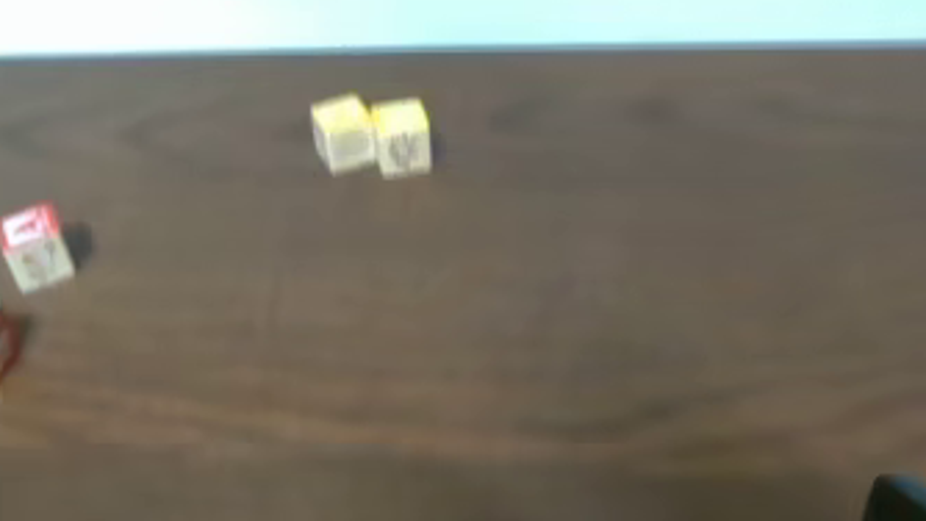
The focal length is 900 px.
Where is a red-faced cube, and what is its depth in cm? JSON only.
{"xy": [29, 234], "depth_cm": 45.8}
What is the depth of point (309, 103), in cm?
58.0
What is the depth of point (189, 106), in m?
0.593
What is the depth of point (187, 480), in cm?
37.8
